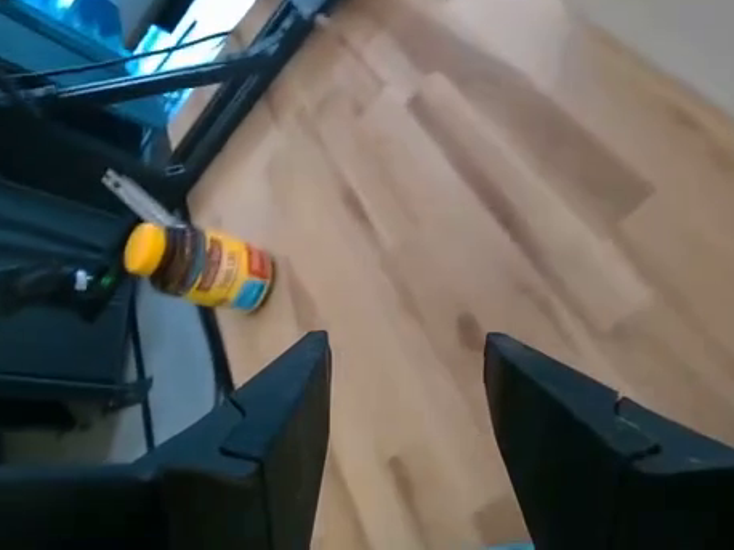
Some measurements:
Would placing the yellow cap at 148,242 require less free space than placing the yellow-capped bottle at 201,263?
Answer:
Yes.
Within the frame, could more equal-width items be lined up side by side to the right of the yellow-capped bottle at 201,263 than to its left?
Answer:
Yes.
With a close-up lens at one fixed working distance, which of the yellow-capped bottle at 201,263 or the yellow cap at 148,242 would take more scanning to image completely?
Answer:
The yellow-capped bottle.
